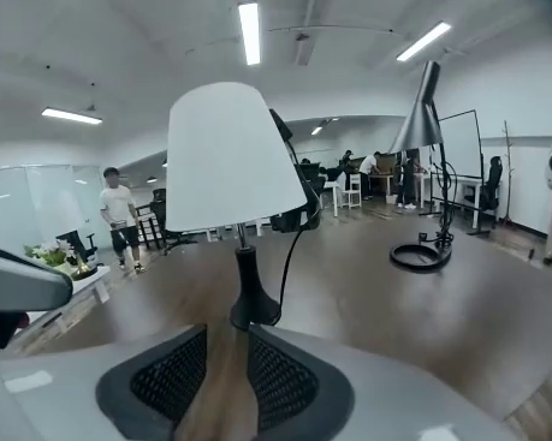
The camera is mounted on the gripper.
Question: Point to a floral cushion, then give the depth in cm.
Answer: This photo doesn't show any floral cushion.

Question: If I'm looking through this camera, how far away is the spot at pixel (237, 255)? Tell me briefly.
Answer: About 27.0 cm.

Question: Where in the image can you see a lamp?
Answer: (235, 156)

